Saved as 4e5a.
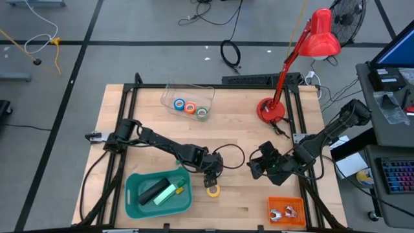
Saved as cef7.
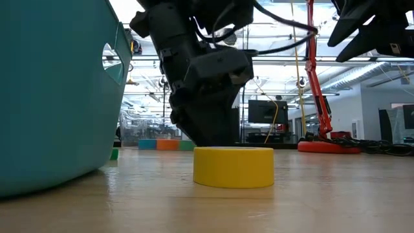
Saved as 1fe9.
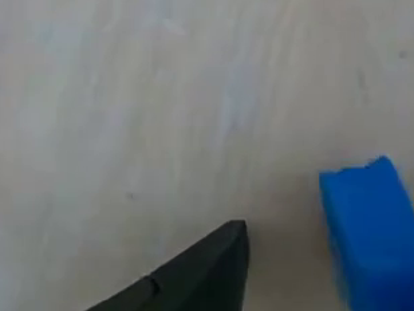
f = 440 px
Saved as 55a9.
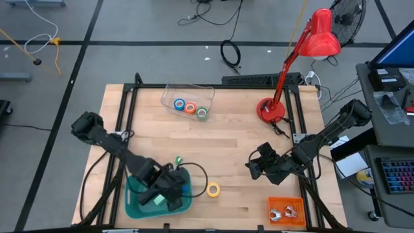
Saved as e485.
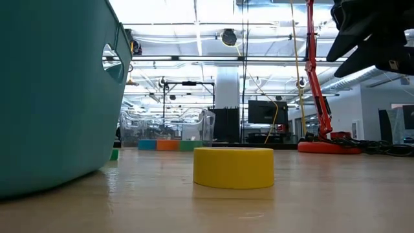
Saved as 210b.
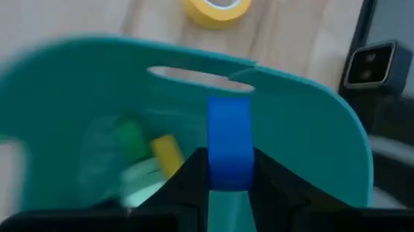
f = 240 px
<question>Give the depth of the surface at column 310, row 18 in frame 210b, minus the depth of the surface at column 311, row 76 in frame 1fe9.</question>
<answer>15.5 cm.</answer>
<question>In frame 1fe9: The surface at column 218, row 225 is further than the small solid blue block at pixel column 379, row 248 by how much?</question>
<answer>Approximately 2.3 cm.</answer>
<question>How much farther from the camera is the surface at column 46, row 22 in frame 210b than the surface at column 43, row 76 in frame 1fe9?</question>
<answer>8.5 cm.</answer>
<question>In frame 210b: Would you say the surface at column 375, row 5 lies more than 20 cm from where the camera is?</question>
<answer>Yes.</answer>
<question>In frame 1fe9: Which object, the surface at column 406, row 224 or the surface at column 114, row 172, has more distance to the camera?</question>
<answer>The surface at column 114, row 172.</answer>
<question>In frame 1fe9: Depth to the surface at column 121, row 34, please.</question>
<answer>Approximately 11.6 cm.</answer>
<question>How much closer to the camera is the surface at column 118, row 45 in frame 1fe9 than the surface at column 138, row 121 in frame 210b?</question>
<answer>9.8 cm.</answer>
